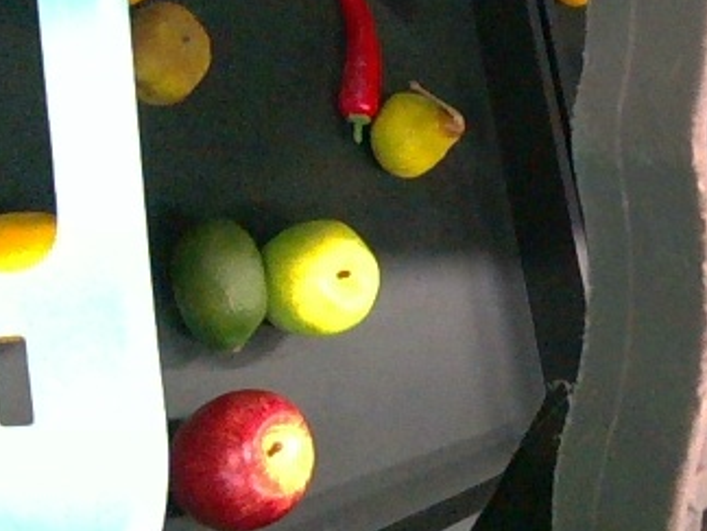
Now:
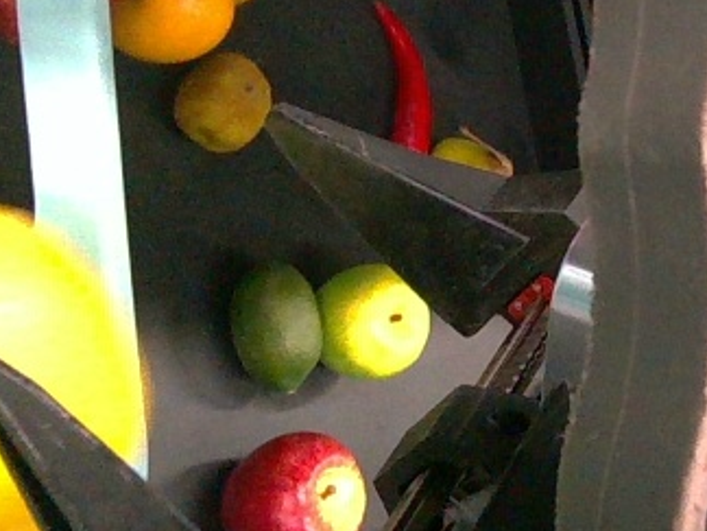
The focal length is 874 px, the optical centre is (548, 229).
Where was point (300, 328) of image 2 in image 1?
[243, 285]
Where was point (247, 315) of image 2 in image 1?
[190, 272]
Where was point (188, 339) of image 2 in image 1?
hidden
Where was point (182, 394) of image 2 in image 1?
hidden
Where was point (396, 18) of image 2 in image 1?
out of view
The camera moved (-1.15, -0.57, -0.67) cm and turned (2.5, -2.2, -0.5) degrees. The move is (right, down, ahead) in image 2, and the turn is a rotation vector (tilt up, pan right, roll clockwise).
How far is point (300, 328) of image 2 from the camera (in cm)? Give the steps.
In image 1: (243, 285)
Lens distortion: small
With the camera's turn undone = (243, 285) rotated by (-2.5, 2.2, 0.5) degrees = (278, 320)
Parallax in x = 278 - 300 = -22 px
Pixels from centre = 278 - 548 = -270 px
Depth = (focal length * move right - pixels from centre * move ahead) / parallax = (874 * (-1.15) - (-270) * (-0.67)) / (-22) = (-1005.1 - 180.9) / (-22) = -1186 / (-22) = 53.9 cm
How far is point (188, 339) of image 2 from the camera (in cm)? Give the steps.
In image 1: hidden, so can't triangulate
Depth by eye ~ 51.2 cm
